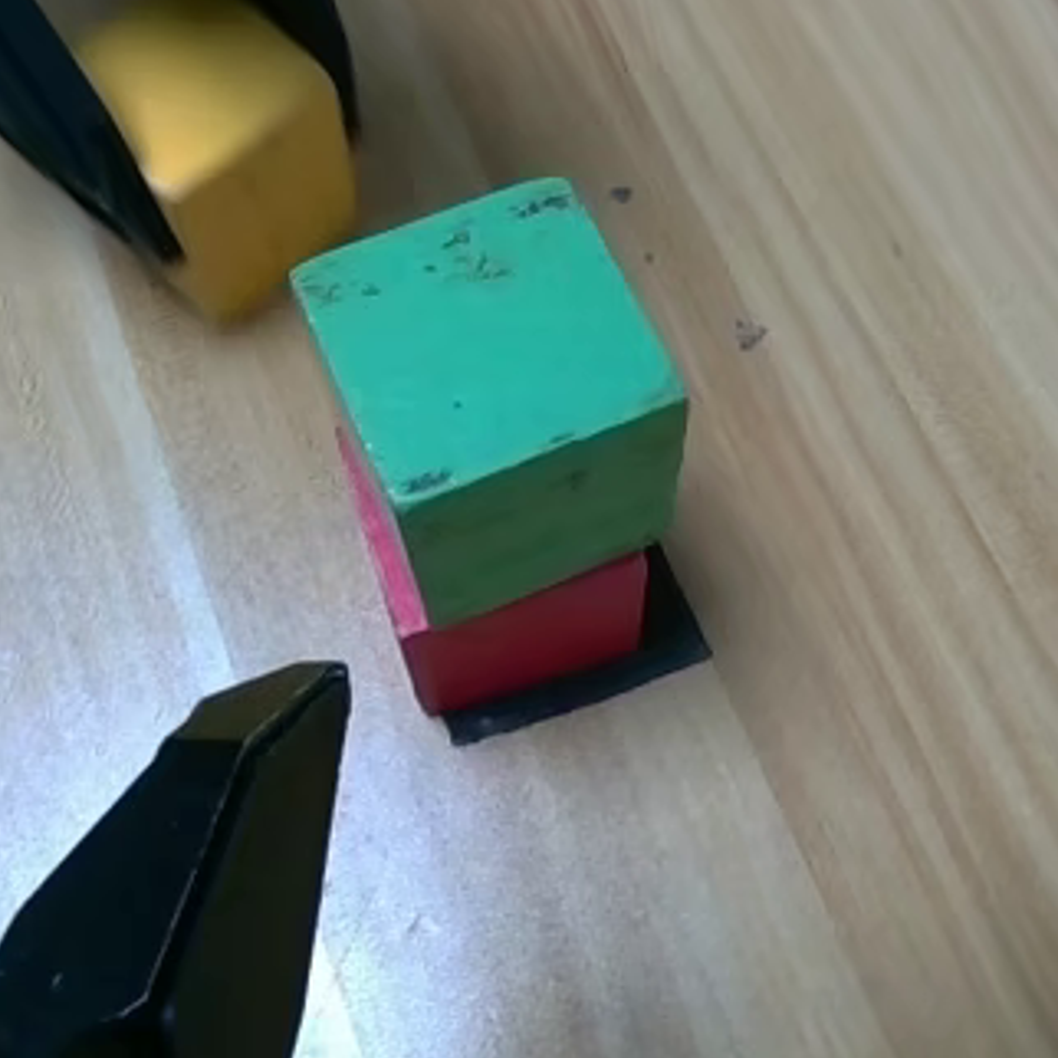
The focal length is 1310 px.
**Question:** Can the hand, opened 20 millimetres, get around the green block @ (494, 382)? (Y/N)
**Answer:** N

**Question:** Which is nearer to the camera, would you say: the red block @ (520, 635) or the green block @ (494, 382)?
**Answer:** The green block

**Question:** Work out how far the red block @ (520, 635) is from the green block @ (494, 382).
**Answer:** 56 millimetres

